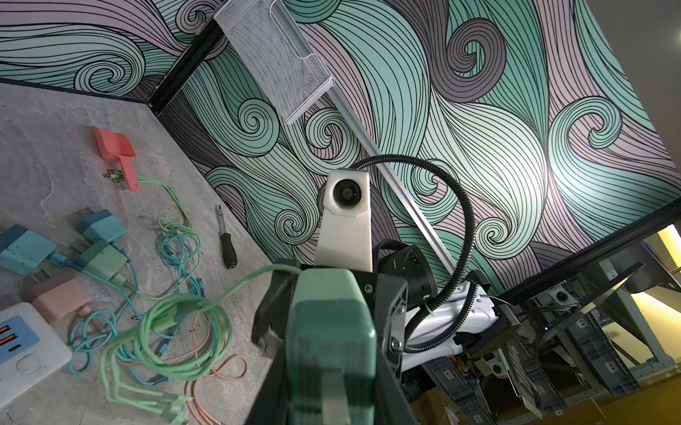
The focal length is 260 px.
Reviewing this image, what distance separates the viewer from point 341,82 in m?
0.672

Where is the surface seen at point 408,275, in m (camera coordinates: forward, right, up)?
(0.272, 0.070, -0.061)

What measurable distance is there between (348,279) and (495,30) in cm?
74.6

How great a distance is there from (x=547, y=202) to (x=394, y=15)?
0.587 m

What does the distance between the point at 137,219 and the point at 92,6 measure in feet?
1.190

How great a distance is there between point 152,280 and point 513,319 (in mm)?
580

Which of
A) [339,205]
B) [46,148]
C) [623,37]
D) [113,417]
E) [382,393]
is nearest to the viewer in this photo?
[382,393]

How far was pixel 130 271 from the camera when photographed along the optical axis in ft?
1.297

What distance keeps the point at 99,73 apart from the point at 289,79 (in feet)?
1.363

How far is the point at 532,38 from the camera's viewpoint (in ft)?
1.996

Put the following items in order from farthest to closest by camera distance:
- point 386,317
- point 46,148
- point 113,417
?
1. point 46,148
2. point 113,417
3. point 386,317

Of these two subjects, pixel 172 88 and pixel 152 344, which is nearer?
pixel 152 344

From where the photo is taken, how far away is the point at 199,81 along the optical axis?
2.307ft

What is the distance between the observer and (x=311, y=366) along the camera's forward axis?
71mm

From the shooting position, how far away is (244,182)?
76.7 centimetres

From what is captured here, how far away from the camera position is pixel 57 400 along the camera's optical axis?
258 millimetres

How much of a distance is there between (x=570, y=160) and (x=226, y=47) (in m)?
0.919

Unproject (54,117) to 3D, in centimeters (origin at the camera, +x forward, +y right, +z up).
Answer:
(43.0, -50.8, 15.8)

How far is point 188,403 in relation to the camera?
360mm

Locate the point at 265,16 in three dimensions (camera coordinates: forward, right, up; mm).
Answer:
(579, -173, 418)

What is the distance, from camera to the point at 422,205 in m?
0.733

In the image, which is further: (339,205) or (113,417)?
(113,417)

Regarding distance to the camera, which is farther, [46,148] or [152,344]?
[46,148]
